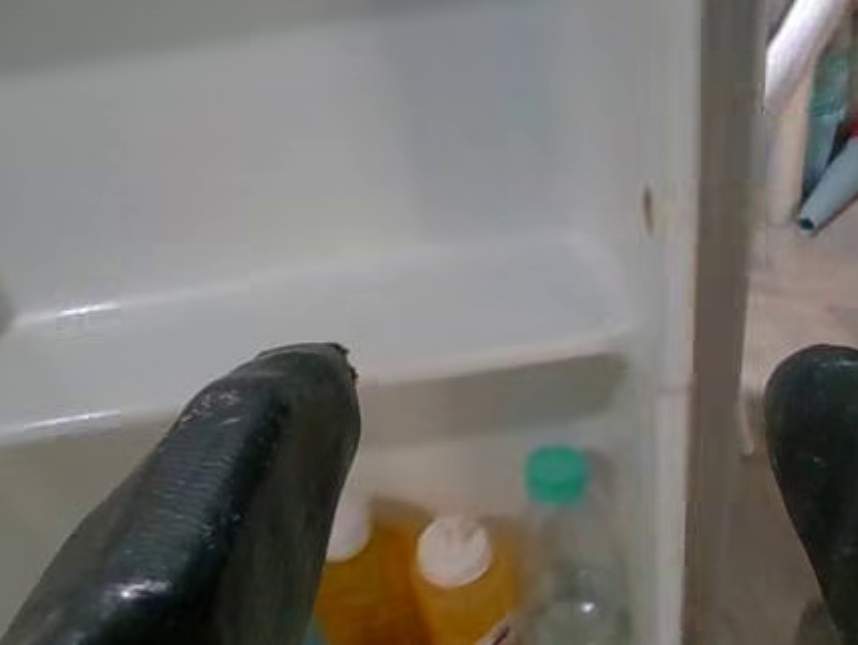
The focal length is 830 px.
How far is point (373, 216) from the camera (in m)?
0.341
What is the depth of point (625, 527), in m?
0.447
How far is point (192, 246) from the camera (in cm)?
34.4
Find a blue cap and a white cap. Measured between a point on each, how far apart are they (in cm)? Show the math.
Blue cap: at (554, 466), depth ≈ 43.3 cm
White cap: at (456, 553), depth ≈ 46.2 cm
Offset across the image ≈ 7.6 cm
Depth offset = 46.2 − 43.3 = 2.9 cm
Total distance = √(offset across the image² + depth offset²) = √(7.6² + 2.9²) = 8.1 cm
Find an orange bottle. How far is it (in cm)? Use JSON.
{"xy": [367, 607], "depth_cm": 46.7}
